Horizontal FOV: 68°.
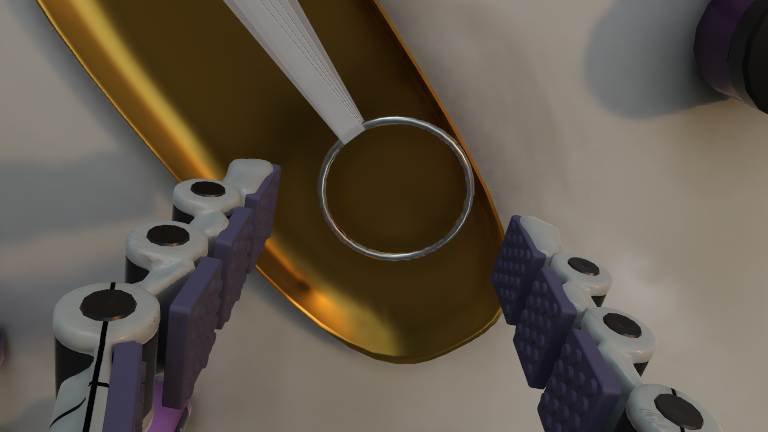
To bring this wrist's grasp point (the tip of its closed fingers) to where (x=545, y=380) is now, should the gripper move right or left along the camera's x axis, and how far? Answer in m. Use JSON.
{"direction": "right", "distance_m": 0.035}

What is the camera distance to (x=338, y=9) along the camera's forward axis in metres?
0.173

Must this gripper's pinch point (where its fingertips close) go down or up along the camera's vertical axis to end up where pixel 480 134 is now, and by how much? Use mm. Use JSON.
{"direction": "up", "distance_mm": 37}

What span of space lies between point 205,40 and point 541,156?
0.116m

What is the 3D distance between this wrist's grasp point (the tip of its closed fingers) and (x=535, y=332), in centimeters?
4.2

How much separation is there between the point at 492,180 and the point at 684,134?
6.5cm

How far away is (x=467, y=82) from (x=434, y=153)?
0.025 m

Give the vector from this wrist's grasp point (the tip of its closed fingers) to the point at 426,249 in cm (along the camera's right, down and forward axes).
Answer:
(1.3, 0.2, 4.2)

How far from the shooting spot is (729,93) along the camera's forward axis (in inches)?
6.83

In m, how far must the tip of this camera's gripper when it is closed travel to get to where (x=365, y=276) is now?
0.066

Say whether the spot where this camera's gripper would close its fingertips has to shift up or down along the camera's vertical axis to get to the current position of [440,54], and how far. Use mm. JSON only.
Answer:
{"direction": "up", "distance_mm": 60}

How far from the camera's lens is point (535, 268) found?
0.143 meters

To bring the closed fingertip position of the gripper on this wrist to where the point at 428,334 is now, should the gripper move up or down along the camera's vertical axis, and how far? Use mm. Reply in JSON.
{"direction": "down", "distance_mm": 36}

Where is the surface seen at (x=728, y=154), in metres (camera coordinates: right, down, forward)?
(0.116, -0.021, 0.193)

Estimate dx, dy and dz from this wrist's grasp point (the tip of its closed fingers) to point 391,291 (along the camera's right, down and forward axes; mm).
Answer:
(1, 19, 65)

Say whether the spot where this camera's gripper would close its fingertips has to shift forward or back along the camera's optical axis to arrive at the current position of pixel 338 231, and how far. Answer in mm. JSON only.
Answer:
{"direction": "forward", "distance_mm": 40}

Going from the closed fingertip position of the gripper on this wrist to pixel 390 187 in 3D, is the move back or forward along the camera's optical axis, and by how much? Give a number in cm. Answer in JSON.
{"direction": "forward", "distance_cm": 4.9}

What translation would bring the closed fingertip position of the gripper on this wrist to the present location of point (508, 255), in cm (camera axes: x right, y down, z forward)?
(3.3, 0.2, 0.8)

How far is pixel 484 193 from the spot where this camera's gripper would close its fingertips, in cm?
5.2

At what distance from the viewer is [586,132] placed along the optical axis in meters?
0.191
